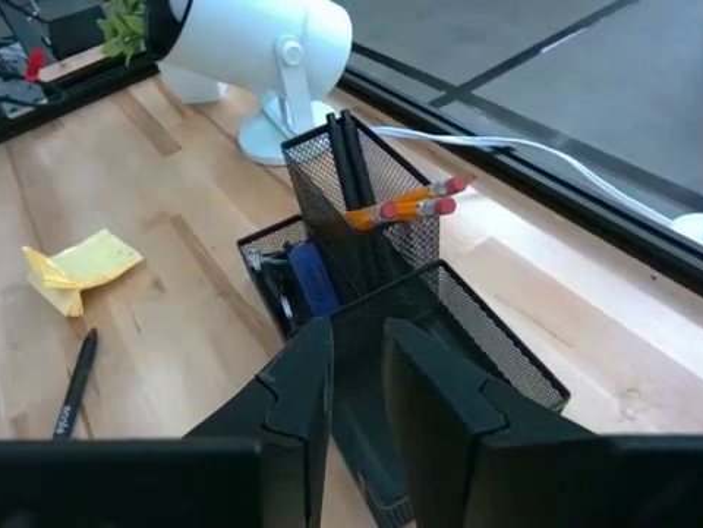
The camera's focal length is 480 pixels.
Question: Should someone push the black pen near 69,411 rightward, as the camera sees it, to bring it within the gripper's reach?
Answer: Yes

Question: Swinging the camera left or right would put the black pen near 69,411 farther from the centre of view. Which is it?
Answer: Right

